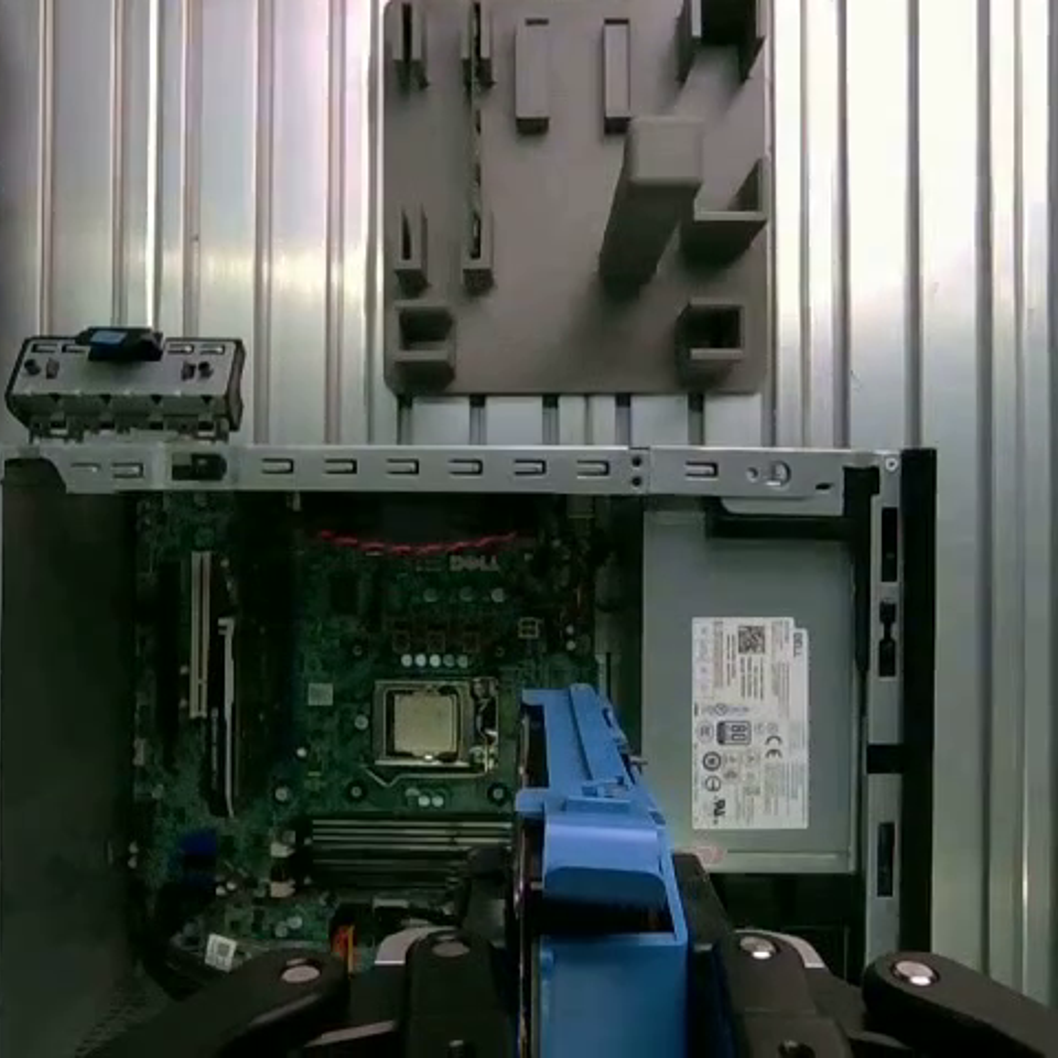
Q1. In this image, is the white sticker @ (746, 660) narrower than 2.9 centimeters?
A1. Nope

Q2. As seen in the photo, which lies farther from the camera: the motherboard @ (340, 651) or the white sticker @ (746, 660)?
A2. motherboard

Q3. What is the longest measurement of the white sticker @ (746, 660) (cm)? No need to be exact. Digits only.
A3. 8

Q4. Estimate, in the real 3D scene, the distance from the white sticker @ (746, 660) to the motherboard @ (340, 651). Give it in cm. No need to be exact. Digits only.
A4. 23

